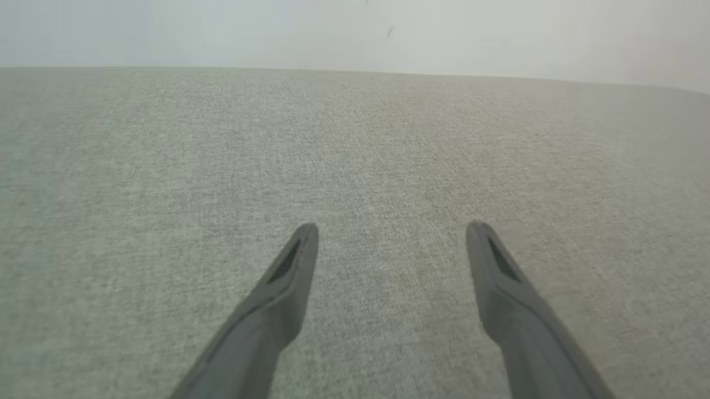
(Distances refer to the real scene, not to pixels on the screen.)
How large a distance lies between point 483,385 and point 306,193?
3.85 inches

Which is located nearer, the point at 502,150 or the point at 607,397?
the point at 607,397

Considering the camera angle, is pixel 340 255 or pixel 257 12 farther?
pixel 257 12

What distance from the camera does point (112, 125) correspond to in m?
0.184

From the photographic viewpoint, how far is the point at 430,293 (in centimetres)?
12.0

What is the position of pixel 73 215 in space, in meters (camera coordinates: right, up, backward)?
(-0.098, -0.006, -0.132)

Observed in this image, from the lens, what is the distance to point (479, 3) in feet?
1.666

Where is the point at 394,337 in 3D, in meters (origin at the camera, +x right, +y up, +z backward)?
(0.012, -0.042, -0.107)

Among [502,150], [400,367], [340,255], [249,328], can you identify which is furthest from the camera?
[502,150]

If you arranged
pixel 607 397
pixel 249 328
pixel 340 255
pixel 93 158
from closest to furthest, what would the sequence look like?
pixel 607 397
pixel 249 328
pixel 340 255
pixel 93 158

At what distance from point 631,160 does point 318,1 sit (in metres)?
0.391

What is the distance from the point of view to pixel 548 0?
527 mm

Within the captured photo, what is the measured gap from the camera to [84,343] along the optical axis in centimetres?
9.7

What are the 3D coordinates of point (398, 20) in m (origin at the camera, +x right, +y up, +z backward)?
(0.060, 0.239, -0.495)

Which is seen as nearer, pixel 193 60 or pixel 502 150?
pixel 502 150

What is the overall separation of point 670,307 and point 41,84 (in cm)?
33.1

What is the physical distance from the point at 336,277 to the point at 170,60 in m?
0.440

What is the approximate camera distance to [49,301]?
0.106 meters

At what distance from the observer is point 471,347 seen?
0.349 ft

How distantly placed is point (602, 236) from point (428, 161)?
9.0 cm

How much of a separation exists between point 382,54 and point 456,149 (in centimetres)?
35.3

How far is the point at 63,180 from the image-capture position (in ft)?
0.482

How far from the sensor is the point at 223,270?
120 millimetres
